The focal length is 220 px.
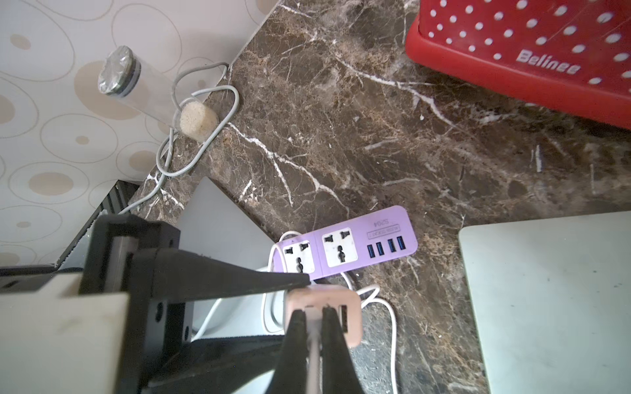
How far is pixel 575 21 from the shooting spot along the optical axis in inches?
6.18

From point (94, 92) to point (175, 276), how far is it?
0.495 meters

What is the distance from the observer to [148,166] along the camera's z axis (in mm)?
547

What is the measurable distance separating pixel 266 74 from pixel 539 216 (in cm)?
42.3

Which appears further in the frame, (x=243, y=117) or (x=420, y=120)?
(x=243, y=117)

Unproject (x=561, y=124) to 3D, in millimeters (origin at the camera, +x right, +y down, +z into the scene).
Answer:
(247, -66, 220)

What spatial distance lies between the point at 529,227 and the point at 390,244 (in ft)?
0.408

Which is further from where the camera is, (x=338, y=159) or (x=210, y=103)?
(x=210, y=103)

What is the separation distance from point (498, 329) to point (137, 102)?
0.498 m

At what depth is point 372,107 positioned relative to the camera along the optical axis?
304 millimetres

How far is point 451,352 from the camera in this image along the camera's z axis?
217 millimetres

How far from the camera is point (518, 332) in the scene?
0.191 metres

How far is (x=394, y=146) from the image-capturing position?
281 mm

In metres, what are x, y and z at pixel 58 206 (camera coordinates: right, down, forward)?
(-0.559, 0.022, 0.480)

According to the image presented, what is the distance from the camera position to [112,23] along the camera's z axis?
36.2 centimetres

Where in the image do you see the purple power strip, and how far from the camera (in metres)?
(359,245), 0.237 metres

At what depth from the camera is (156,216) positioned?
17.36 inches

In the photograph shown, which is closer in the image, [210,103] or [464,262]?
[464,262]
